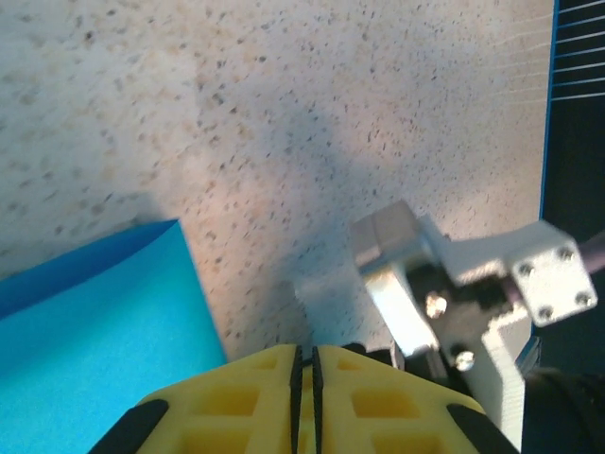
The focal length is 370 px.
The surface at (247, 116) lies at roughly six inches from the camera.
From the surface at (194, 35) to the sheet at (86, 341) it is four inches.
As the crow flies, the surface at (32, 238) to the surface at (251, 188) is three inches.
The sheet at (86, 341) sits four inches from the camera.
The range from the camera to the surface at (78, 102) is four inches.
Between the surface at (251, 188) and the surface at (194, 35), the lens is nearest to the surface at (194, 35).
From the viewpoint of this photo, the surface at (32, 238) is four inches away.
Between the surface at (326, 195) and the surface at (144, 230), the object deeper in the scene is the surface at (326, 195).
